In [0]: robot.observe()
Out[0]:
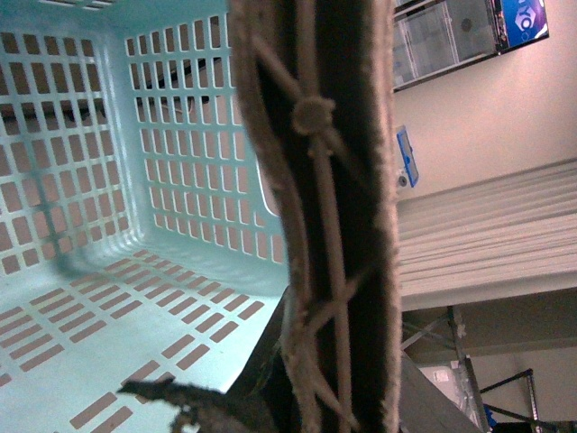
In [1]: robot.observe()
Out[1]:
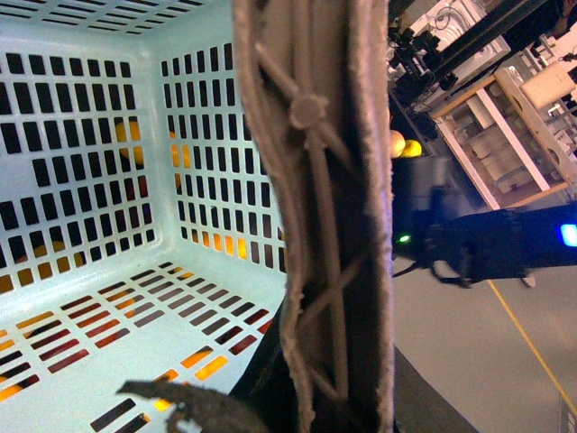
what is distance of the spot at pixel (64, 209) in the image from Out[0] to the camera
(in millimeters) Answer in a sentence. The z-distance from the camera to the spot at pixel (64, 209) in the image from Out[0] is 307mm.
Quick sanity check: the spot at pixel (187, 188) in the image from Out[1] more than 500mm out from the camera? No.
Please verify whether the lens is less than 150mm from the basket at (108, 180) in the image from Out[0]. No.
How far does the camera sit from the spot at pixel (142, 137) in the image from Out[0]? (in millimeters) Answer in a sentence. Measured from the camera, the spot at pixel (142, 137) in the image from Out[0] is 377mm away.
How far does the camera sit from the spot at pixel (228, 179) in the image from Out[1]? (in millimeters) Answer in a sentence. In camera coordinates, the spot at pixel (228, 179) in the image from Out[1] has a depth of 290mm.
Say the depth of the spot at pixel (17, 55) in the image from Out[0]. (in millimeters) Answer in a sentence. The estimated depth of the spot at pixel (17, 55) in the image from Out[0] from the camera is 264mm.
